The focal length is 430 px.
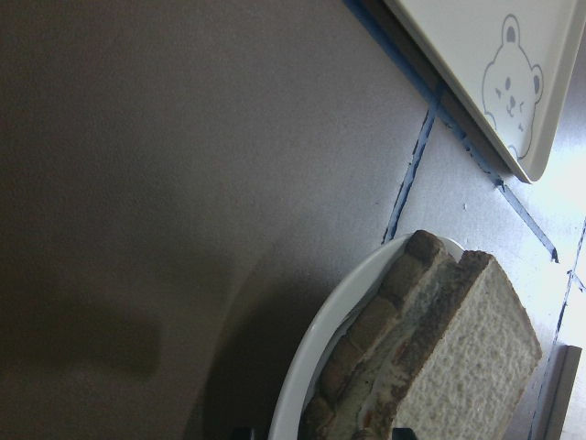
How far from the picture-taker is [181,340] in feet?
0.584

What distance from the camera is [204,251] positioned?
180 mm

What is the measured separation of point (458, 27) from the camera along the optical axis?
28.9 centimetres

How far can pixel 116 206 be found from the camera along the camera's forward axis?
0.507ft

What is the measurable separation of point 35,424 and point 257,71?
16.0cm

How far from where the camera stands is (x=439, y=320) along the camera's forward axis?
0.678ft

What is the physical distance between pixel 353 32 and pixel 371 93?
3.4 centimetres

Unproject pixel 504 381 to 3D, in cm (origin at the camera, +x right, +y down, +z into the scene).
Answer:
(12.0, 9.1, 24.3)

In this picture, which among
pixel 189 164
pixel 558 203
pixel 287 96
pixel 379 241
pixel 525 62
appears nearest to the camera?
pixel 189 164

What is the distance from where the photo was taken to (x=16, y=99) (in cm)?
13.1

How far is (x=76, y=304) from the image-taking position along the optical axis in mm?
149

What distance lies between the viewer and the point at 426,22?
0.263m

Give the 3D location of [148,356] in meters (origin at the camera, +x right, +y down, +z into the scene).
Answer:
(-0.057, 0.053, 0.169)

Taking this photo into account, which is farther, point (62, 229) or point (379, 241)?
point (379, 241)

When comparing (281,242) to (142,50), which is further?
(281,242)

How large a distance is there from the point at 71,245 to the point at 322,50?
5.73 inches

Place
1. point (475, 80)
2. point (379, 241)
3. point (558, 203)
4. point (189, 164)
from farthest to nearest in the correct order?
point (558, 203), point (475, 80), point (379, 241), point (189, 164)

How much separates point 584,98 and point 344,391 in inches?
18.50

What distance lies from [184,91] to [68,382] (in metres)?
0.115

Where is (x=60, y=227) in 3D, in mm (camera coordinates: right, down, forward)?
(-78, 2, 143)

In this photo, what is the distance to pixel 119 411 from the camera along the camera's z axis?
0.164 meters

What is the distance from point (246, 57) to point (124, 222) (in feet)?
0.285

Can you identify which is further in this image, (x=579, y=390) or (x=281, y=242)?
(x=579, y=390)
